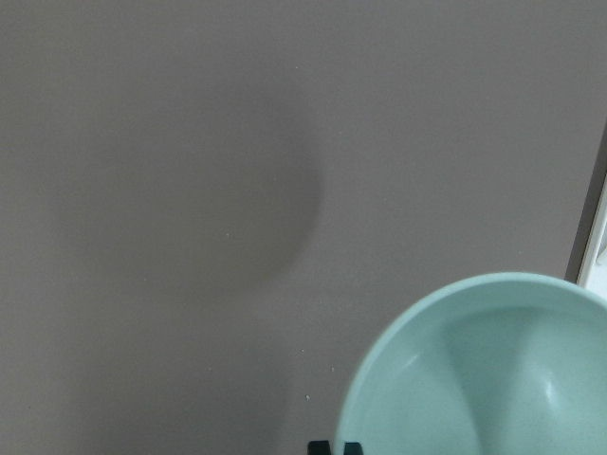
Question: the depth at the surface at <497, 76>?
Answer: 29.3 centimetres

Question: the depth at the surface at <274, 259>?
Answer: 26.5 centimetres

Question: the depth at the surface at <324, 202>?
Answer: 26.9 centimetres

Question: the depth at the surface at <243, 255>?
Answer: 25.8 centimetres

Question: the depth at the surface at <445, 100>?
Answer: 28.2 centimetres

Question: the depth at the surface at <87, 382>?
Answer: 24.1 centimetres

